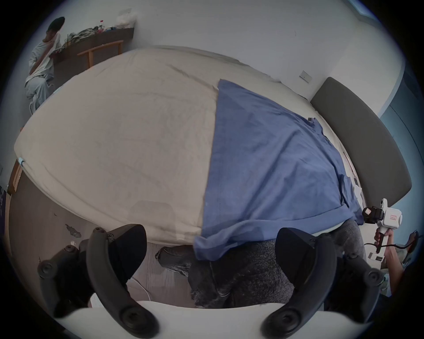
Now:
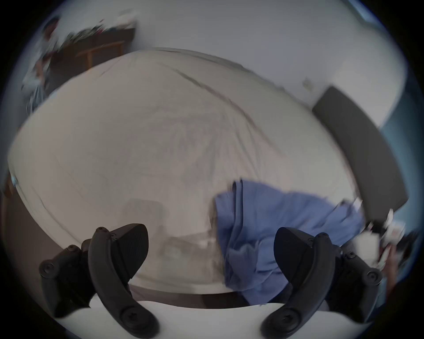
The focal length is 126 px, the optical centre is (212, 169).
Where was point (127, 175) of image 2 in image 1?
[118, 141]
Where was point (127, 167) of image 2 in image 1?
[118, 135]
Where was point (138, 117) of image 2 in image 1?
[132, 100]
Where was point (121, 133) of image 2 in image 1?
[117, 112]
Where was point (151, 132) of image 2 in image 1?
[142, 109]
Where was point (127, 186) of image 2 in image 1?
[116, 149]
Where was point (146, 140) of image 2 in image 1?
[136, 115]
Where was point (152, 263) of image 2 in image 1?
[125, 215]
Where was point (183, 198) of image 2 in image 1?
[162, 158]
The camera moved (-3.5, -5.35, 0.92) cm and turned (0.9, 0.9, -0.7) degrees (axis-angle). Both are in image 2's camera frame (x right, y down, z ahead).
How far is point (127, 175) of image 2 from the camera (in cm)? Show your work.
Match in image 1: (118, 141)
Lens distortion: too large to triangulate
Depth by eye: about 15.3 cm
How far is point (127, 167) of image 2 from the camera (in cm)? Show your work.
Match in image 1: (118, 135)
Lens distortion: too large to triangulate
Depth by eye: about 15.8 cm
